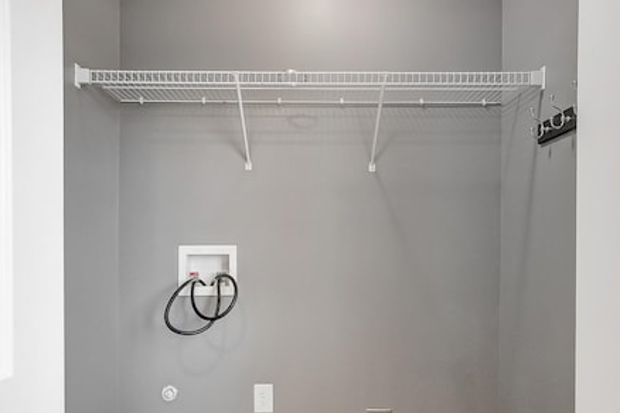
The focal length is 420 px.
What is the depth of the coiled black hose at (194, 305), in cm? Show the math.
Endpoints: (166, 327), (234, 277)
True size ≈ 37.8 cm
Apparent size = √((234 − 166)² + (327 − 277)²) = 84 px
Distance = focal length × true size ÷ apparent size = 420 × 37.8 ÷ 84 = 189.0 cm
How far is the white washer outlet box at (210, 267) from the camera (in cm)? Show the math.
Endpoints: (177, 270), (237, 270)
True size ≈ 27.9 cm
Apparent size = 237 − 177 = 60 px
Distance = focal length × true size ÷ apparent size = 420 × 27.9 ÷ 60 = 195.3 cm
